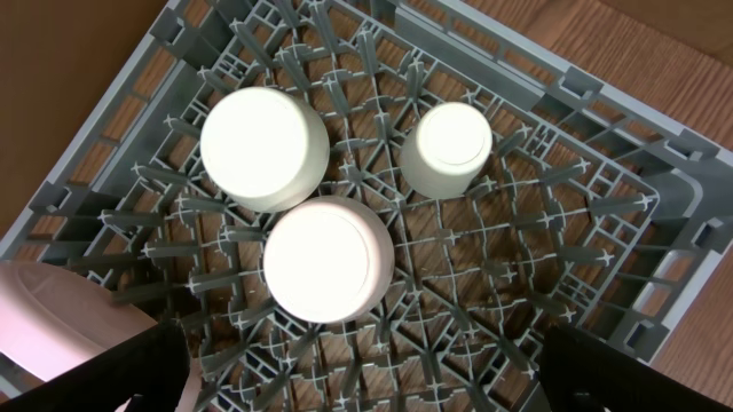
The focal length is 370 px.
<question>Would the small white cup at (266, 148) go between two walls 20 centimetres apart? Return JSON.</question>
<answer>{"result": true}</answer>
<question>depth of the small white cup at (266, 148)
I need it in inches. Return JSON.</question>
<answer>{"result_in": 12.5}</answer>
